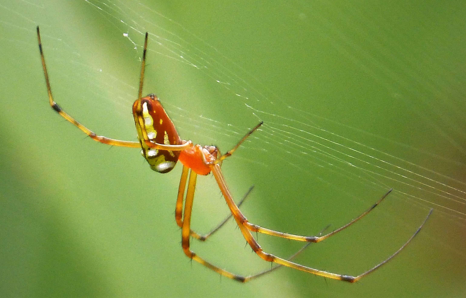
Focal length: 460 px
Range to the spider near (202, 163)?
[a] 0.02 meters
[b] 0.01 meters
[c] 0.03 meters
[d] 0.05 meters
c

